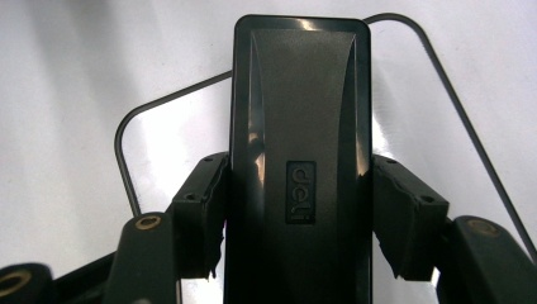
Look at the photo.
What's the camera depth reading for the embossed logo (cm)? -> The embossed logo appears at a camera distance of 7.9 cm.
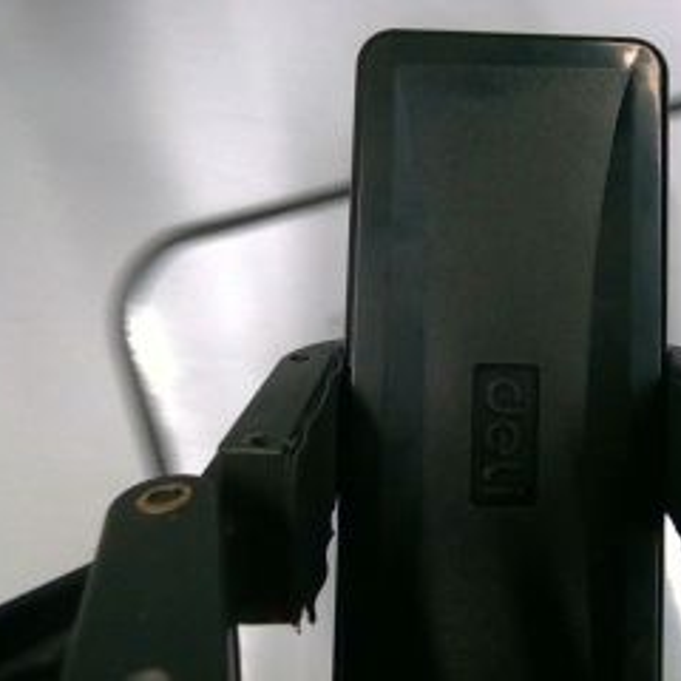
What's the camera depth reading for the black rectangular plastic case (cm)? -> The black rectangular plastic case appears at a camera distance of 7.8 cm.
